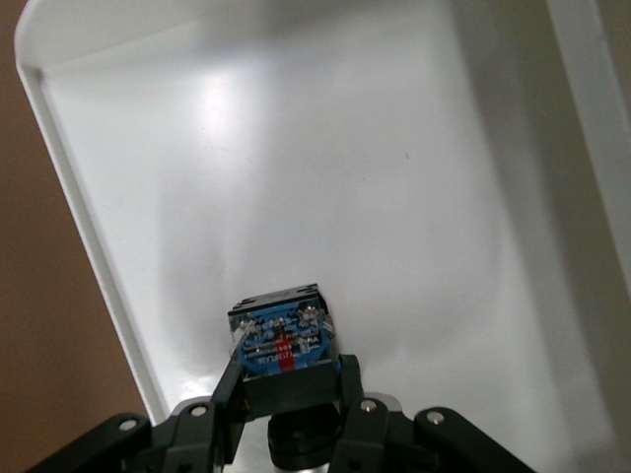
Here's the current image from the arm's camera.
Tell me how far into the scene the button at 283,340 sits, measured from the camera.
13.1 centimetres
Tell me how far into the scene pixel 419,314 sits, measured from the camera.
16.3 centimetres
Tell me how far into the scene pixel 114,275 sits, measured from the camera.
15.6 centimetres
